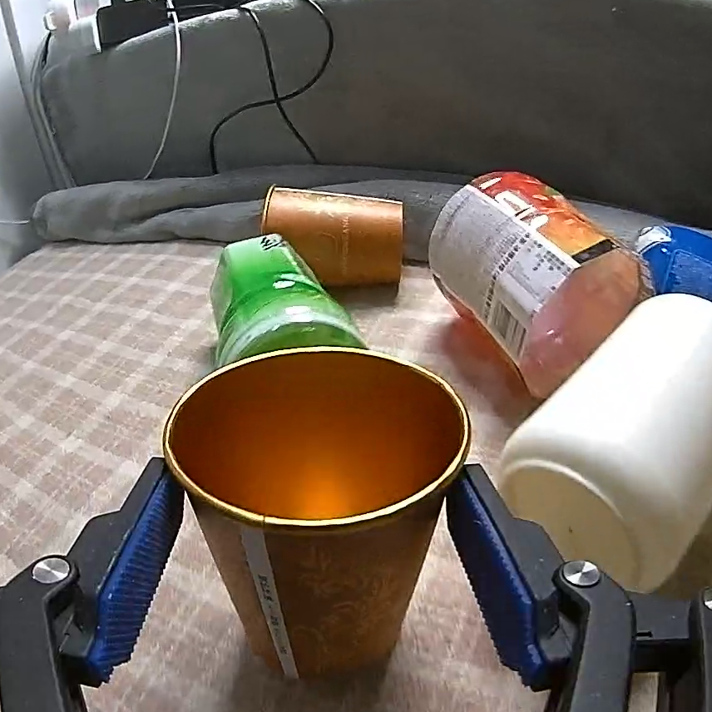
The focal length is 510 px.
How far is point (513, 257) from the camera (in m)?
0.203
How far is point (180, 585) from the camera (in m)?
0.177
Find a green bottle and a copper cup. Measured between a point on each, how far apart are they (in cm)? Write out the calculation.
Green bottle: pixel (266, 297), depth ≈ 22.3 cm
Copper cup: pixel (349, 240), depth ≈ 30.2 cm
Difference in the image plane ≈ 5.9 cm
Depth difference = 30.2 - 22.3 = 7.9 cm
Distance = √(difference in the image plane² + depth difference²) = √(5.9² + 7.9²) = 9.9 cm
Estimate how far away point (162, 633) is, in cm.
16.0
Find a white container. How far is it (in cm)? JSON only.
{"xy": [627, 454], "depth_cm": 11.4}
